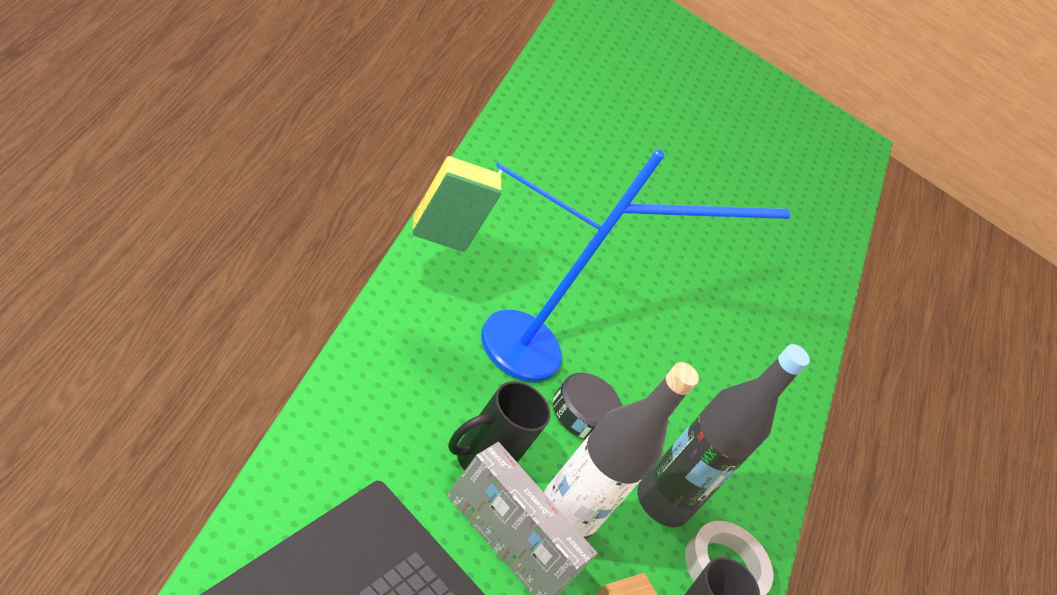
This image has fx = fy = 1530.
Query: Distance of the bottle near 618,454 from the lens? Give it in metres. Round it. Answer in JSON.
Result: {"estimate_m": 1.6}
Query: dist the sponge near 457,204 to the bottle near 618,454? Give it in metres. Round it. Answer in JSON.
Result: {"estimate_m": 0.3}
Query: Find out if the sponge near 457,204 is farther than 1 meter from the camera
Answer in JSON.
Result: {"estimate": true}
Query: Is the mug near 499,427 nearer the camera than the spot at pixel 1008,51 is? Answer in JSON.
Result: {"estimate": true}
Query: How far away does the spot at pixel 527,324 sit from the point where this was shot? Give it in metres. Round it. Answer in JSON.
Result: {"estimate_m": 2.0}
